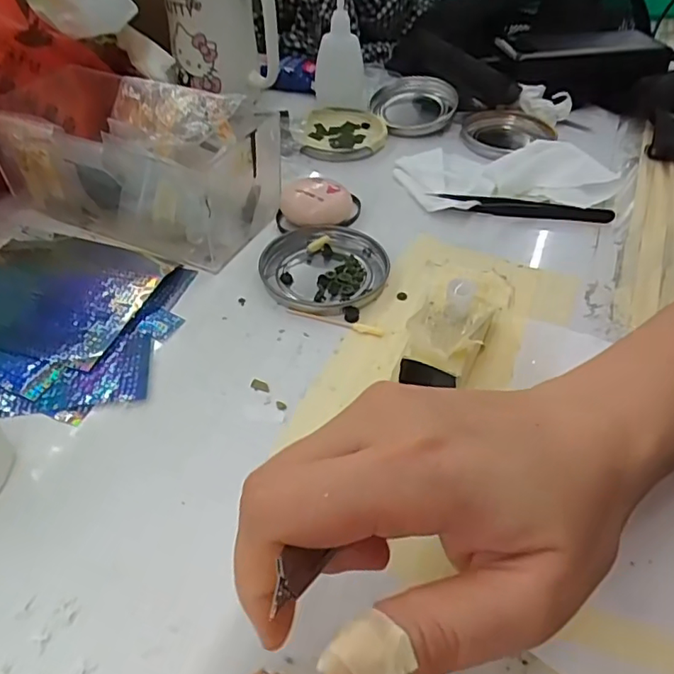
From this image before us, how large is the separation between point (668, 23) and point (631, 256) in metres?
0.50

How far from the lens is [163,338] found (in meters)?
0.32

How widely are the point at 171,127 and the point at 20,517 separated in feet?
0.86

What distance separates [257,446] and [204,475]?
0.090 feet

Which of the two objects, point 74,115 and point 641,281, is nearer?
point 641,281

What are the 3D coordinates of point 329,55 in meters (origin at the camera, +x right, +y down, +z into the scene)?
(-0.006, -0.245, 0.493)

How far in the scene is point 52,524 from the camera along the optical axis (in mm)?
237

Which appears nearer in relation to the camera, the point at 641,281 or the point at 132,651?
the point at 132,651

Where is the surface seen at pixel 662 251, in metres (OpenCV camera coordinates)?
(0.217, -0.057, 0.377)

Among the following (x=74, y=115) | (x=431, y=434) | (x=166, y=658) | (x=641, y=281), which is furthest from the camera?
(x=74, y=115)

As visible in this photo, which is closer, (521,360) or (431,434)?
(431,434)

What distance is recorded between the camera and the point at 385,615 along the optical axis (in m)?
0.13

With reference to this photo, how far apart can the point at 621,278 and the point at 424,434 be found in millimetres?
271

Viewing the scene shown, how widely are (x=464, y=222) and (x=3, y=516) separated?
328 millimetres

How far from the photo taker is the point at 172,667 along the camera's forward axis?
201mm

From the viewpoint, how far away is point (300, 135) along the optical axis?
1.543ft

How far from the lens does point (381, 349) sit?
0.31m

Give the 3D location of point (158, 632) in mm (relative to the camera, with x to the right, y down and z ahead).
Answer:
(-66, 109, 208)

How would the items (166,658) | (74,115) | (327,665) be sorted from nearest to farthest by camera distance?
(327,665)
(166,658)
(74,115)

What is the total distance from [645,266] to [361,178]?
0.690 feet

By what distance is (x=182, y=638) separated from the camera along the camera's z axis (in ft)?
0.68

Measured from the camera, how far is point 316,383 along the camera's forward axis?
29.5 centimetres

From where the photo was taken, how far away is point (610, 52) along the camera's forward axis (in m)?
0.53
